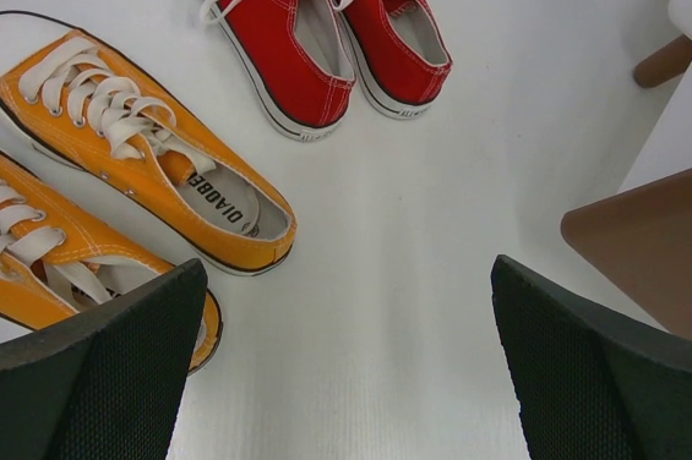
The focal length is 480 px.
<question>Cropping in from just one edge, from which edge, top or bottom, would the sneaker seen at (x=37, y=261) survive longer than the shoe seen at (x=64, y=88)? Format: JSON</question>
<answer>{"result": "top"}</answer>
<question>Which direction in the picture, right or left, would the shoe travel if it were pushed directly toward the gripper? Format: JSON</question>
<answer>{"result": "right"}</answer>
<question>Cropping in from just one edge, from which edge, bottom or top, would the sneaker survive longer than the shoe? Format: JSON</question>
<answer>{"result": "top"}</answer>
